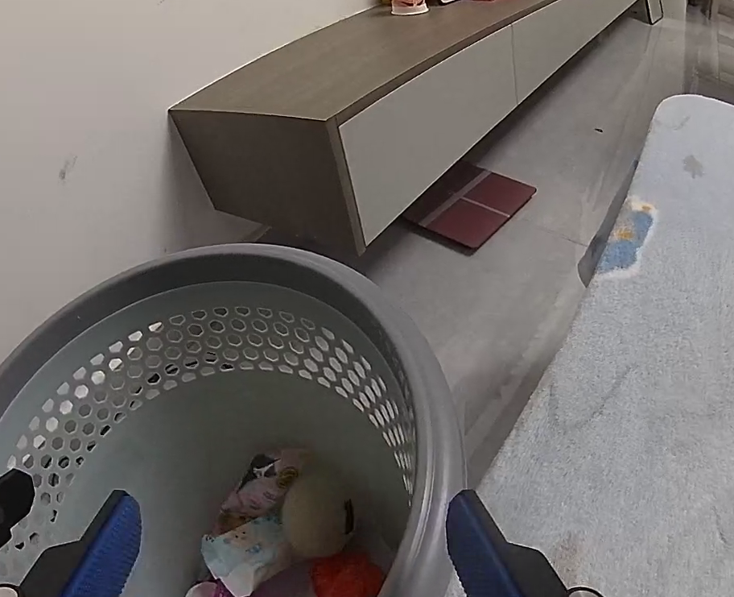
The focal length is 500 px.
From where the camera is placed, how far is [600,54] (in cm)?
169.7

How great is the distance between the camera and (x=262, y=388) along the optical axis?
1.008 feet

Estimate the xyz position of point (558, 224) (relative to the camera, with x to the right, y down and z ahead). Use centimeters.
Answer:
(38.6, -15.8, 93.8)

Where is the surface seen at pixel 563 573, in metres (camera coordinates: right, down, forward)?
(0.069, 0.086, 0.136)

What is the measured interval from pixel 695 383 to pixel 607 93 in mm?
1571

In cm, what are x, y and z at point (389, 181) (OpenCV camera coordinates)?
(3.3, -15.8, 65.9)

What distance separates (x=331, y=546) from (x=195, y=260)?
0.23 metres

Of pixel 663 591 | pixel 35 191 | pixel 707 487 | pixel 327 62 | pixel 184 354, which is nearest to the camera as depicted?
pixel 663 591

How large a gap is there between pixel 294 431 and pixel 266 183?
0.44 m

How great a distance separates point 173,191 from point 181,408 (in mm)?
522

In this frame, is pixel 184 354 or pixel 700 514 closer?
pixel 700 514

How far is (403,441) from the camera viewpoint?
0.700 ft

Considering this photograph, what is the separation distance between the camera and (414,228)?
97.9cm

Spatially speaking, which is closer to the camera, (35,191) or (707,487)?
(707,487)

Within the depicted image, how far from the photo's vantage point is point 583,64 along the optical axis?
1605mm

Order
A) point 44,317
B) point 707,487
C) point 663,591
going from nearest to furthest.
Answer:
point 663,591, point 707,487, point 44,317

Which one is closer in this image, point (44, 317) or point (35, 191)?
point (35, 191)

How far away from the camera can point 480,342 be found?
76.9 cm

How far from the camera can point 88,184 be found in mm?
612

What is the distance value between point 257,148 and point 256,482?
1.449 ft

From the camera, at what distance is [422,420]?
0.16 metres

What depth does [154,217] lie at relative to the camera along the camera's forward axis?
72.2 centimetres

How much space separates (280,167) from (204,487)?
1.385 feet
